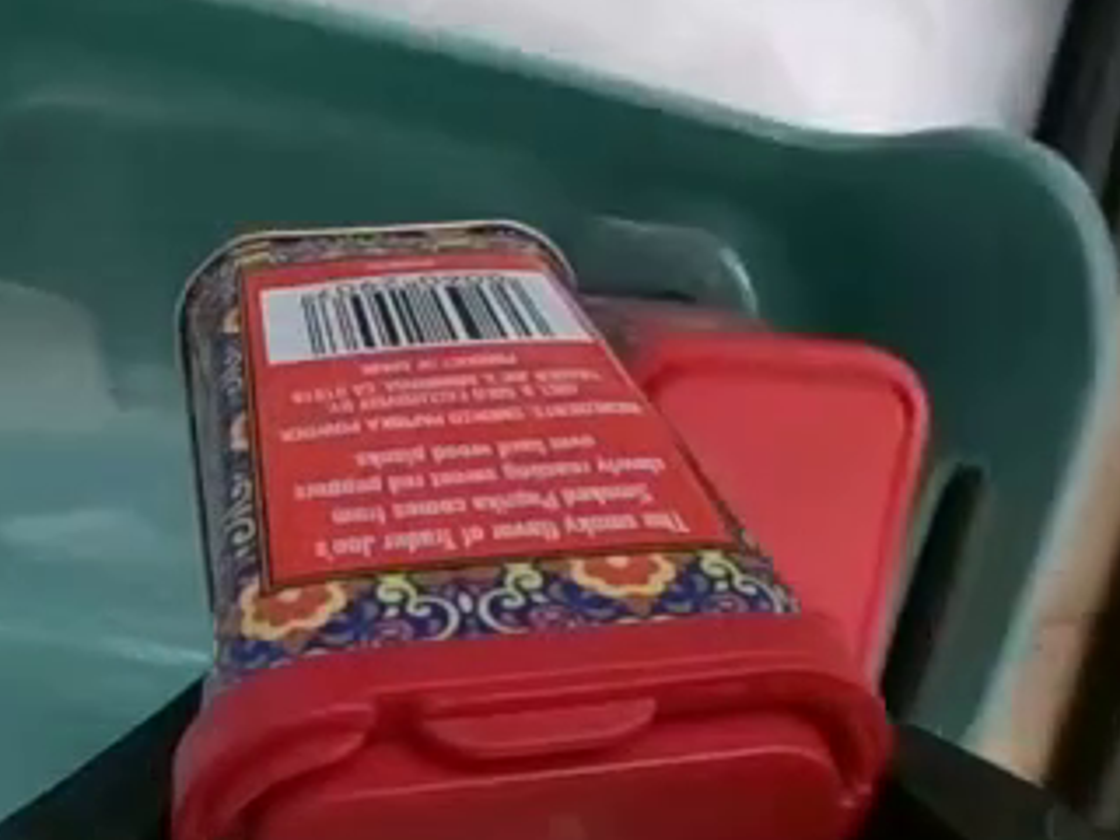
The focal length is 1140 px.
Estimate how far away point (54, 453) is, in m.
0.24
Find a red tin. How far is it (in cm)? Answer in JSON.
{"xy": [484, 642], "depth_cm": 7.2}
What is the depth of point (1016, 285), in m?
0.18
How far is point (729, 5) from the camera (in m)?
0.23
